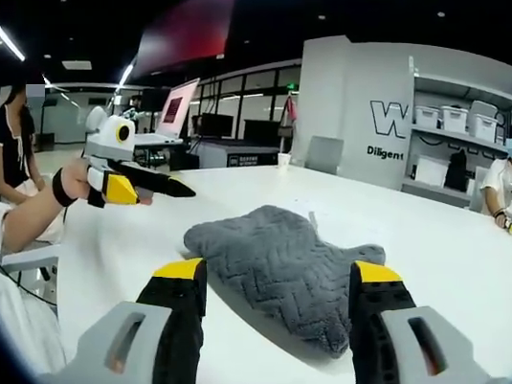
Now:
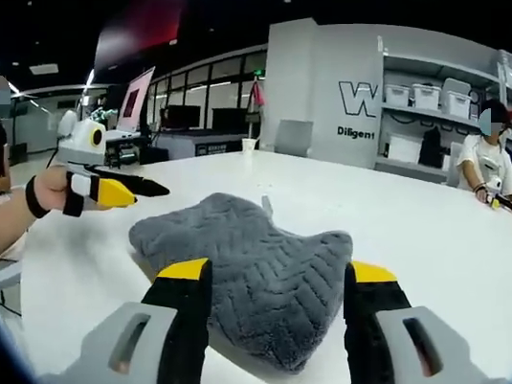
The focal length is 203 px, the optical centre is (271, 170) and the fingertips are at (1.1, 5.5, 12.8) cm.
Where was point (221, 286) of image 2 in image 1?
[284, 284]
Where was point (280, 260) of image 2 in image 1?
[327, 266]
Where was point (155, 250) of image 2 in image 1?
[215, 252]
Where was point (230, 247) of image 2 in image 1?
[287, 253]
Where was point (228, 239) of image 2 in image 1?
[285, 246]
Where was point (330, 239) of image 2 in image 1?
[367, 250]
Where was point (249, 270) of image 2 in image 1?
[306, 272]
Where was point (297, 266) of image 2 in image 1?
[341, 271]
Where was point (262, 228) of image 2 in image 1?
[311, 239]
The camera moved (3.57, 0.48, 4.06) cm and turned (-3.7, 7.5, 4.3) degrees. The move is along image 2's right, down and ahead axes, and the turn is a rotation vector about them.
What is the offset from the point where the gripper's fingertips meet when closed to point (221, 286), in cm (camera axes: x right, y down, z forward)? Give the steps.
Match in image 1: (284, 284)
Lens distortion: too large to triangulate
Estimated depth ≈ 13.6 cm
Right of the camera ≈ -3.9 cm
Down from the camera ≈ 9.0 cm
From the fingertips = (right, down, depth) − fingertips = (-3.9, 9.0, 13.6) − (1.1, 5.5, 12.8) = (-5.0, 3.5, 0.8) cm
Between the fingers? no
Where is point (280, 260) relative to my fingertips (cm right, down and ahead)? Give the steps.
Match in image 1: (327, 266)
Lens distortion: too large to triangulate
Estimated depth ≈ 17.9 cm
Right of the camera ≈ 0.8 cm
Down from the camera ≈ 8.5 cm
From the fingertips = (right, down, depth) − fingertips = (0.8, 8.5, 17.9) − (1.1, 5.5, 12.8) = (-0.3, 3.0, 5.1) cm
Between the fingers? no
